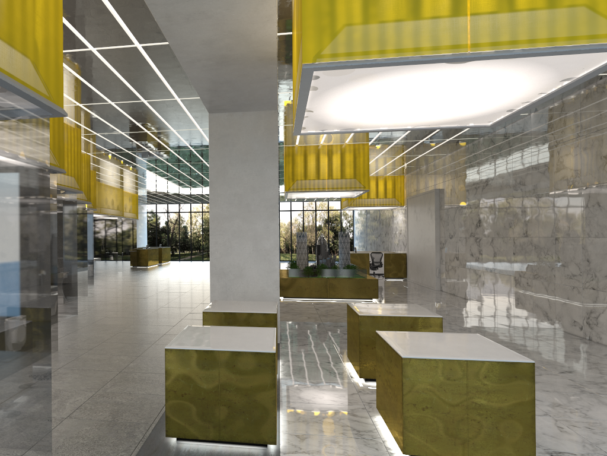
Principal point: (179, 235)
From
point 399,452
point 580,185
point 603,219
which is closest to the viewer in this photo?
point 399,452

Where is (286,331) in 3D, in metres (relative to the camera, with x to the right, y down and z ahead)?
(2.71, 2.47, 13.06)

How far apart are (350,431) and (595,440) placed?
285 centimetres

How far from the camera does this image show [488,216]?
685 inches

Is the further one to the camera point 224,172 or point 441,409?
point 224,172

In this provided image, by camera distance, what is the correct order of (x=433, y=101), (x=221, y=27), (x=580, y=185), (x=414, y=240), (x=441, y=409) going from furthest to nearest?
(x=414, y=240)
(x=580, y=185)
(x=221, y=27)
(x=433, y=101)
(x=441, y=409)

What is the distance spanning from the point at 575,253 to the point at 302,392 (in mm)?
9091

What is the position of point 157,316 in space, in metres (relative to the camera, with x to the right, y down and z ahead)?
(-0.71, 2.49, 15.60)

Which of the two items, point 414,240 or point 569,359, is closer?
point 569,359

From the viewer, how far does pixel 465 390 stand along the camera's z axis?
532 centimetres

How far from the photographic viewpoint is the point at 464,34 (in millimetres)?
4783

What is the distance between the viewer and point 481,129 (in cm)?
1649

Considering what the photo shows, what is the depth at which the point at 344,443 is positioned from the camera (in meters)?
5.97

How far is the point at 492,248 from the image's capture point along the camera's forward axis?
1713 centimetres

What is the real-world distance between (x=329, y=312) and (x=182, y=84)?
356 inches

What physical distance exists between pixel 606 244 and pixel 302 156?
32.5ft

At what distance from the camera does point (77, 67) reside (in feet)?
33.8

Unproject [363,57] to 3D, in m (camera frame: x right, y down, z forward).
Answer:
(1.80, -1.75, 4.96)

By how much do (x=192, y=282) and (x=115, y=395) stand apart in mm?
19693

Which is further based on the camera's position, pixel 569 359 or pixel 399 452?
pixel 569 359

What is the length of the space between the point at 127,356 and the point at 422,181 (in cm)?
2067

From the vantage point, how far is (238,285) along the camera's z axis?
1183 cm

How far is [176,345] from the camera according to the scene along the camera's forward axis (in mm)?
6023
